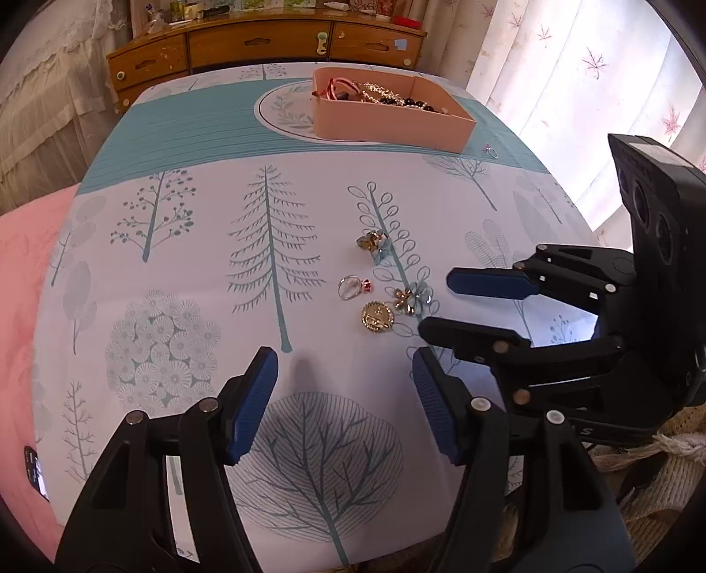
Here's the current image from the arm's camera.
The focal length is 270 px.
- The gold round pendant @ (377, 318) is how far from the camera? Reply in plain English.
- From where the picture was taken, the gold round pendant @ (377, 318) is about 15.8 centimeters away.
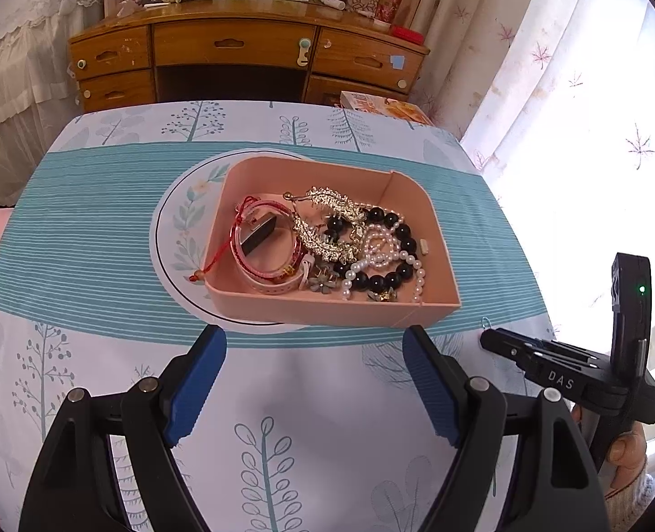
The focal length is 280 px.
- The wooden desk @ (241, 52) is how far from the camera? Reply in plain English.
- From where the picture was taken, the wooden desk @ (241, 52) is about 58.5 centimeters away.
